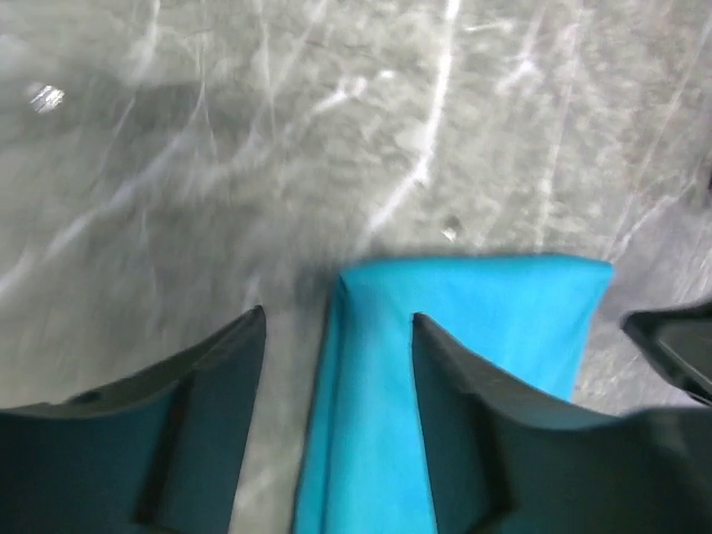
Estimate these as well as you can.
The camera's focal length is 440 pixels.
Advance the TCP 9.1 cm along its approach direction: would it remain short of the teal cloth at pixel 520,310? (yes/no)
no
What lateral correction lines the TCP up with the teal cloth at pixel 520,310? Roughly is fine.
right: 4 in
